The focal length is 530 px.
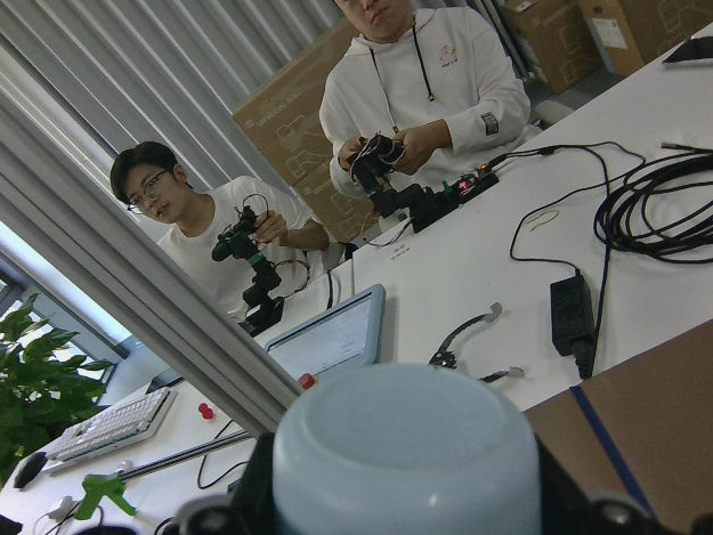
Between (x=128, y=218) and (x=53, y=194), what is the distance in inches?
2.12

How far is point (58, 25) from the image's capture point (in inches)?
115.65

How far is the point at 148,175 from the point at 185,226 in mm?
204

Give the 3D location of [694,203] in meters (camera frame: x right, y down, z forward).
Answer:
(0.446, -0.084, 0.698)

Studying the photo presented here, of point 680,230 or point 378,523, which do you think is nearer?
point 378,523

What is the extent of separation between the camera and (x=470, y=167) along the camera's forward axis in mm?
1394

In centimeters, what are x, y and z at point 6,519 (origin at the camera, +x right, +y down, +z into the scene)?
(-58.2, 41.9, 87.5)

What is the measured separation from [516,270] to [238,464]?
55.3 cm

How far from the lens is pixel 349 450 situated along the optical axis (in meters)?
0.104

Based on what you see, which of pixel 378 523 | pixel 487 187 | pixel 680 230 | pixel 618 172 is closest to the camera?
pixel 378 523

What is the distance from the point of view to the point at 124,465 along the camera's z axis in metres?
1.103

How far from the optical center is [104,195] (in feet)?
1.318

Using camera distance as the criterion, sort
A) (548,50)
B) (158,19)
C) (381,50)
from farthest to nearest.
(158,19) > (548,50) > (381,50)

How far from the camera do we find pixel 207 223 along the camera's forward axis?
1.551m

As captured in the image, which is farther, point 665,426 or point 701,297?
point 701,297

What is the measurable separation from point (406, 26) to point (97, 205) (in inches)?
46.26

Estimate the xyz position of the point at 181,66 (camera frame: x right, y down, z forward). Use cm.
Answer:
(-100.6, -115.8, 305.6)

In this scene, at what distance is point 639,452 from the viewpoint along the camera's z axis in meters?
0.440

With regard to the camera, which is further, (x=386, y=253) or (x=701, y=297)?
(x=386, y=253)

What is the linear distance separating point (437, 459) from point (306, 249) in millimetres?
1390

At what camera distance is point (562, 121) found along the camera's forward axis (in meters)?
1.071

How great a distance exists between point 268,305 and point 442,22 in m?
0.852

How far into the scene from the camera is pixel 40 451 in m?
1.456
